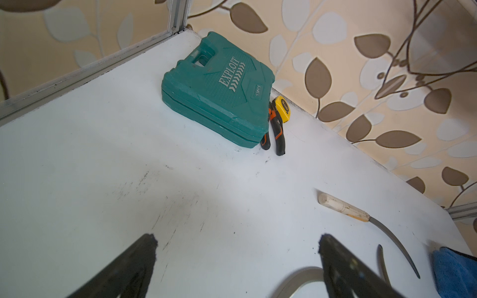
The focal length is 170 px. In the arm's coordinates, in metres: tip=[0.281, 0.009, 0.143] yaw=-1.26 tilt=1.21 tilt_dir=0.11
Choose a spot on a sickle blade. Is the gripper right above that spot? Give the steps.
Sickle blade: at (299, 278)
Going straight down, the gripper lands at: (182, 268)
Error right in the image ≈ 0.167 m
Error up in the image ≈ -0.004 m
Image right, in the arm's axes = (cos(yaw), sin(yaw)) = (cos(-1.26), sin(-1.26)) = (0.306, -0.952)
Image up, in the arm's axes = (-sin(yaw), cos(yaw)) = (0.952, 0.306)
Move = error right × image right + error up × image up = 0.167 × (0.306, -0.952) + (-0.004) × (0.952, 0.306) = (0.047, -0.160) m
Target = tip + move = (0.281, 0.009) + (0.047, -0.160) = (0.328, -0.151) m
Distance to move = √(0.047² + (-0.160)²) = 0.167 m
Lined up (within 0.02 m)? 0.167 ≥ 0.02, so no
